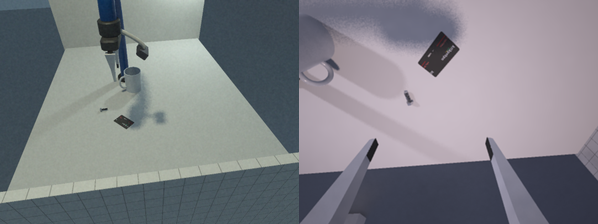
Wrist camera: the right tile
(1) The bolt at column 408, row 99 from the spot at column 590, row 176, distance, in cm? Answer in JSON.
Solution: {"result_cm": 259.6}
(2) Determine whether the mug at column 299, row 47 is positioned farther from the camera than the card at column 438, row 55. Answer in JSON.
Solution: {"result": false}
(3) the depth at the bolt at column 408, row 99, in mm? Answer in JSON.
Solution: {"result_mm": 378}
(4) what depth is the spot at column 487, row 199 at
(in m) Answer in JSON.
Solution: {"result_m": 2.243}
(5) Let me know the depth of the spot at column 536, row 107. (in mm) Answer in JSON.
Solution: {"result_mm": 423}
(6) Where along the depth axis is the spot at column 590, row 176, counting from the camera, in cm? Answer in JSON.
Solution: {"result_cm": 188.0}
